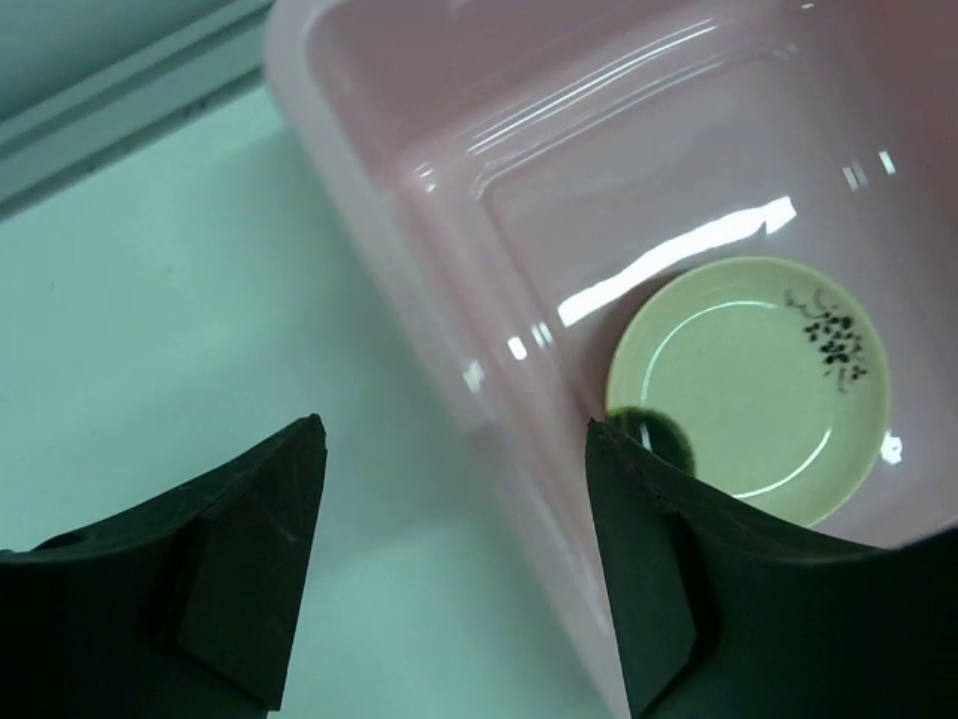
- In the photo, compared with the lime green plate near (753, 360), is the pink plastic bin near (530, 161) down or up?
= up
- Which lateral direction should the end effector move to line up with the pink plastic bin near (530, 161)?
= right
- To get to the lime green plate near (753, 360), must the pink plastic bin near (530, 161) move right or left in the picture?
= right
